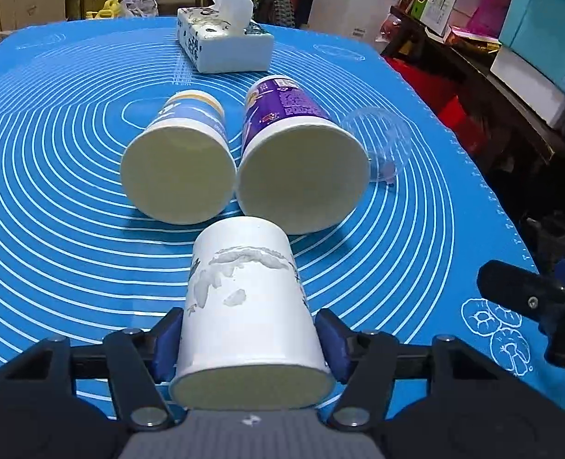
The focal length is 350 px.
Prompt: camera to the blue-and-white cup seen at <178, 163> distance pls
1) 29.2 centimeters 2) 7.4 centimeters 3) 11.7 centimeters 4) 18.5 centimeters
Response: 4

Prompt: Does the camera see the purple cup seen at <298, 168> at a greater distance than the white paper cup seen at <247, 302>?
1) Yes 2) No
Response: 1

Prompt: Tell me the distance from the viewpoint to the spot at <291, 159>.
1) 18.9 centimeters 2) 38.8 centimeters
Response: 1

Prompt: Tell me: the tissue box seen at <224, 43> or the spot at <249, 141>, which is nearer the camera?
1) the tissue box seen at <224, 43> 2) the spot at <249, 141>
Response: 2

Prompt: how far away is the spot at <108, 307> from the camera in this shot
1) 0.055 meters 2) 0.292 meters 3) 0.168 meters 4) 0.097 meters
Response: 3

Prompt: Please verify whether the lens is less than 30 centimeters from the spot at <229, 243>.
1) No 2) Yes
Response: 2

